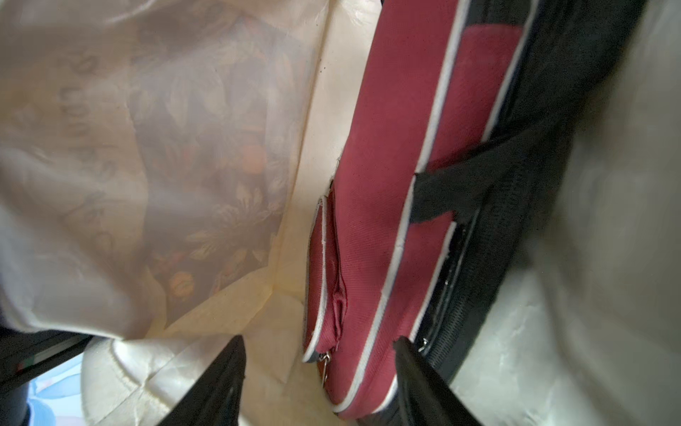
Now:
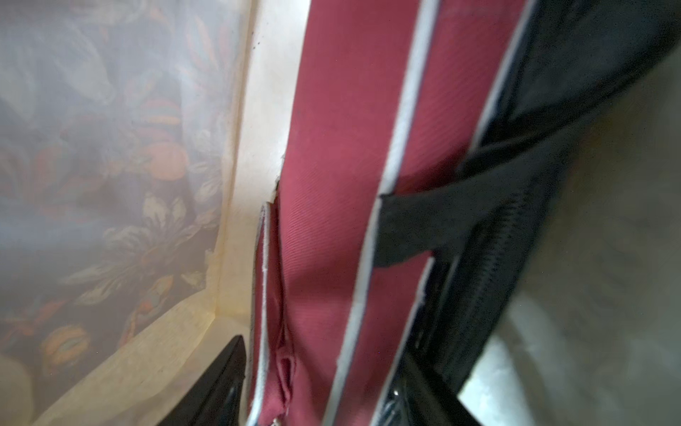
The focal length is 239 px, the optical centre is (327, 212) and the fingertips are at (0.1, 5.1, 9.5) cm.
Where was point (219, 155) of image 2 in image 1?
[288, 156]
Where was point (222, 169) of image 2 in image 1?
[289, 167]
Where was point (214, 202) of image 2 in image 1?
[281, 193]
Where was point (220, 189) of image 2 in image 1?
[286, 183]
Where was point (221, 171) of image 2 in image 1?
[288, 169]
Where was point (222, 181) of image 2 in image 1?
[288, 177]
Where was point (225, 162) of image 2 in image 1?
[292, 162]
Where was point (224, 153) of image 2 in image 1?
[292, 155]
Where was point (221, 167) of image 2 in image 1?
[288, 166]
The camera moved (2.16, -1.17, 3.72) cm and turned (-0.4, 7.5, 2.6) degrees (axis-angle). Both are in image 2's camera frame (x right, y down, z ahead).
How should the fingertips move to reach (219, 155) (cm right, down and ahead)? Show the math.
Same point in image 1: (288, 156)
Lens distortion: small
Without the rotation = (288, 156) rotated by (0.4, -7.5, -2.6) degrees = (252, 155)
Disparity in x = 252 - 219 = 33 px
Pixels from centre = 252 - 327 = -75 px
Depth = (focal length * move right - pixels from centre * move ahead) / disparity = (239 * 2.16 - (-75) * 3.72) / 33 = (516.24 - (-279)) / 33 = 795.24 / 33 = 24.1 cm
Right of the camera: about -10.9 cm
Down from the camera: about -5.4 cm
Offset = (right, down, depth) - fingertips = (-10.9, -5.4, 24.1) - (0.1, 5.1, 9.5) = (-11.0, -10.5, 14.6) cm
Between the fingers? no
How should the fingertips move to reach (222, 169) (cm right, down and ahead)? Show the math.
Same point in image 1: (289, 167)
Lens distortion: small
Without the rotation = (289, 167) rotated by (0.4, -7.5, -2.6) degrees = (254, 166)
Disparity in x = 254 - 222 = 32 px
Pixels from centre = 254 - 327 = -73 px
Depth = (focal length * move right - pixels from centre * move ahead) / disparity = (239 * 2.16 - (-73) * 3.72) / 32 = (516.24 - (-271.56)) / 32 = 787.8 / 32 = 24.6 cm
Right of the camera: about -10.8 cm
Down from the camera: about -4.2 cm
Offset = (right, down, depth) - fingertips = (-10.8, -4.2, 24.6) - (0.1, 5.1, 9.5) = (-10.9, -9.3, 15.1) cm
Between the fingers? no
